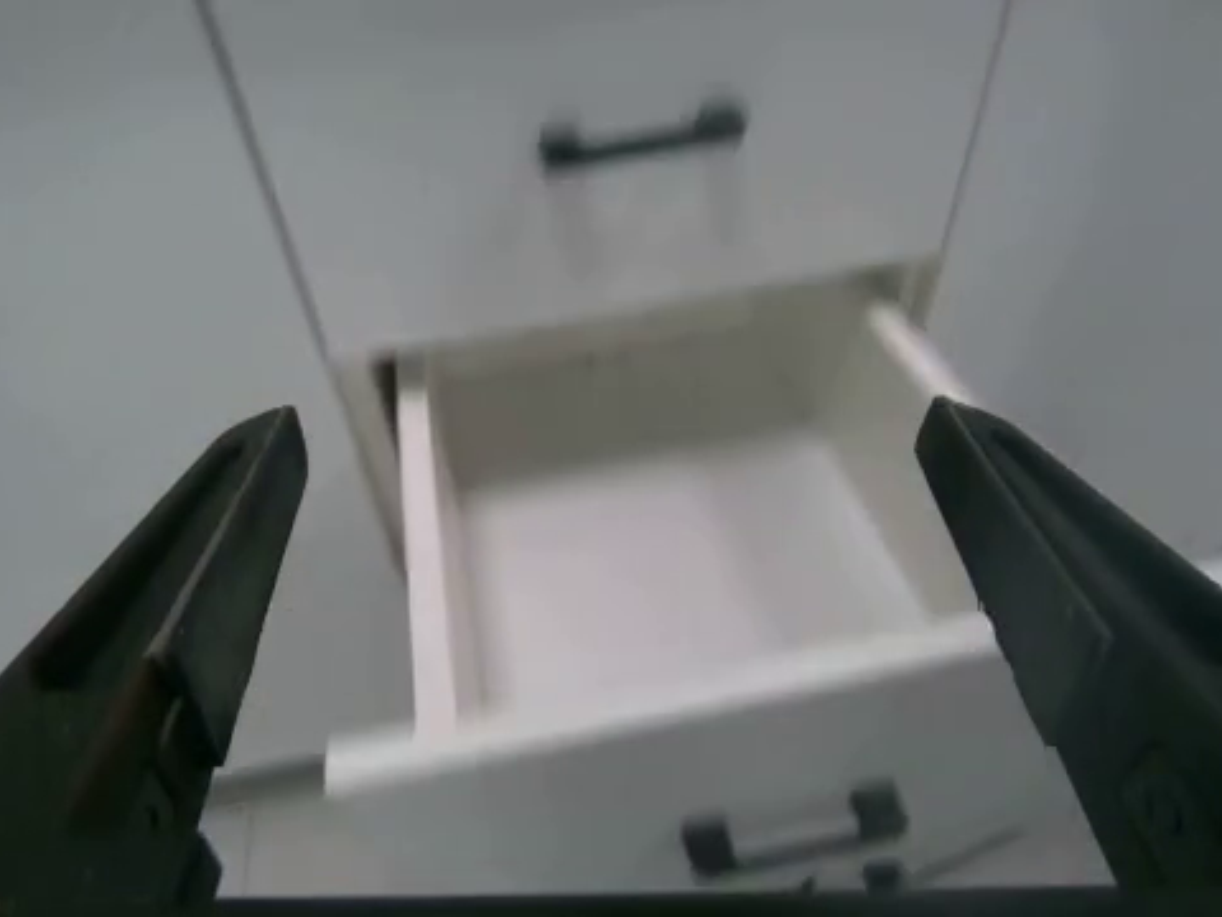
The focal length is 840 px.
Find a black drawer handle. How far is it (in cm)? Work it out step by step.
Pixel: (719, 123)
Edges: (541, 150), (747, 119)
Size in pixels = √((747 - 541)² + (150 - 119)²) = 208 px
Real size ≈ 11.0 cm
Distance = focal length · real size / size in pixels = 840 · 11.0 / 208 = 44.4 cm
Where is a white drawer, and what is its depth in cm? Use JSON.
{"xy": [701, 635], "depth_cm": 55.5}
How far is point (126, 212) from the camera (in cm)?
41.5
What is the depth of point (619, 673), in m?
0.538
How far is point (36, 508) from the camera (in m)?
0.532
